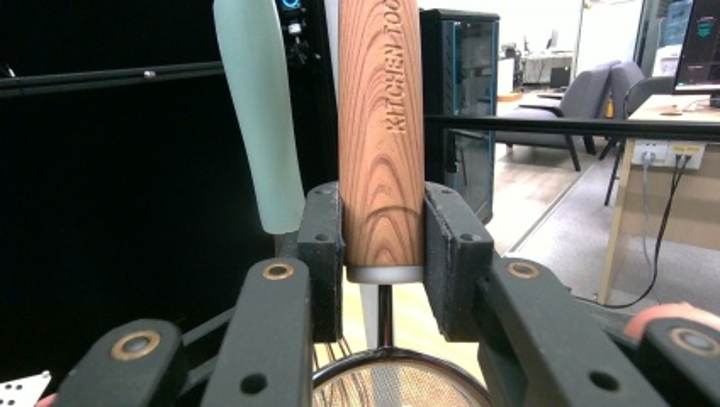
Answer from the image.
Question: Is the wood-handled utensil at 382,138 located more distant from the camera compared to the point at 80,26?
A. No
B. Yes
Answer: A

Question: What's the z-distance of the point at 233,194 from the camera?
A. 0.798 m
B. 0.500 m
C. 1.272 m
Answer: C

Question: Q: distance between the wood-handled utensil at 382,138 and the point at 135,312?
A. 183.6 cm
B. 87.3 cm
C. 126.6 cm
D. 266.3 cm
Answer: C

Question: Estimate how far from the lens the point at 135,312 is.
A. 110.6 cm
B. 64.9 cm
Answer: A

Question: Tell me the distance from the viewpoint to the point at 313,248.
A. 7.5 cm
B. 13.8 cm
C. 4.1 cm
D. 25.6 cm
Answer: A

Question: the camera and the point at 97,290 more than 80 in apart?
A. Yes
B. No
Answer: B

